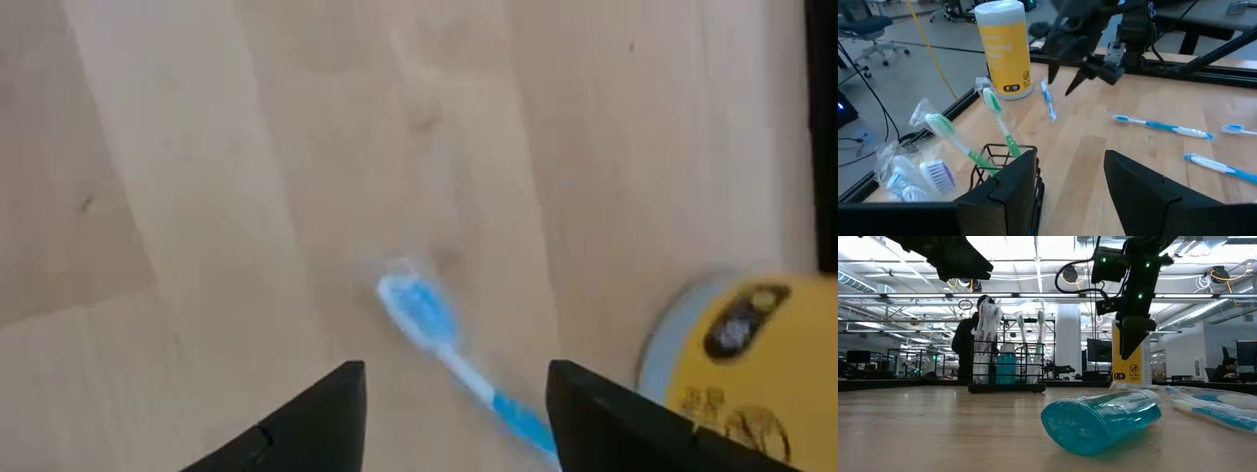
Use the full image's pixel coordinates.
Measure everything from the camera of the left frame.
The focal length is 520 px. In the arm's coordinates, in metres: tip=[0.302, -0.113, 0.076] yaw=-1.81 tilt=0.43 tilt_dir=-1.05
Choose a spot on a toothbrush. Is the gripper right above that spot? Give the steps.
Toothbrush: pixel (456, 365)
Going straight down, the gripper lands at: (366, 329)
Error right in the image ≈ 0.032 m
Error up in the image ≈ -0.015 m
Image right, in the arm's axes = (cos(yaw), sin(yaw)) = (cos(-1.81), sin(-1.81)) = (-0.237, -0.972)
Image up, in the arm's axes = (-sin(yaw), cos(yaw)) = (0.972, -0.237)
Move = error right × image right + error up × image up = 0.032 × (-0.237, -0.972) + (-0.015) × (0.972, -0.237) = (-0.022, -0.028) m
New position = tip + move = (0.302, -0.113) + (-0.022, -0.028) = (0.280, -0.141) m
Length of the move = √((-0.022)² + (-0.028)²) = 0.036 m
Lined up (within 0.02 m)? 0.036 ≥ 0.02, so no
